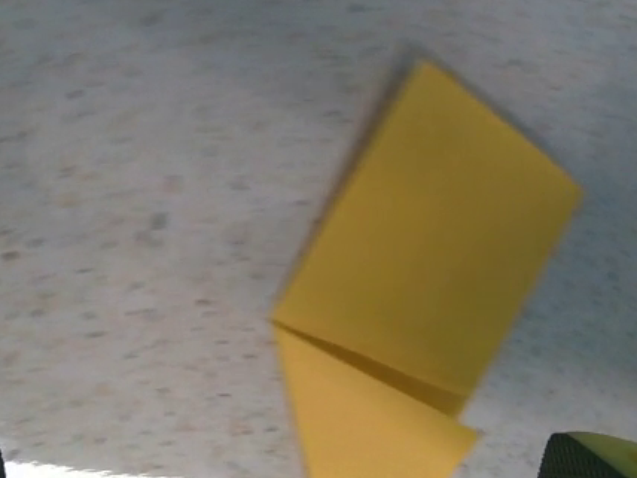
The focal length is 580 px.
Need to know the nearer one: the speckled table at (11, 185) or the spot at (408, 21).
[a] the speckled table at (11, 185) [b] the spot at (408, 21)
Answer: a
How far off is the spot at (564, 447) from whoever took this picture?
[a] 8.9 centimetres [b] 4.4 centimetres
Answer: a
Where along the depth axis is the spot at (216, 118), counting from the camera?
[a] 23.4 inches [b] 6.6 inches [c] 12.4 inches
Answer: b
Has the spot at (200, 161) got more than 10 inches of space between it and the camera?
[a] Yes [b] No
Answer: b
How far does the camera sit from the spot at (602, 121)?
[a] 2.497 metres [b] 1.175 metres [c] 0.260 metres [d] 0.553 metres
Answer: c
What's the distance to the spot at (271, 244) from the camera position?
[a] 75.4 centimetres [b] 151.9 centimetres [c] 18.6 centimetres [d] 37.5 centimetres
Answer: c
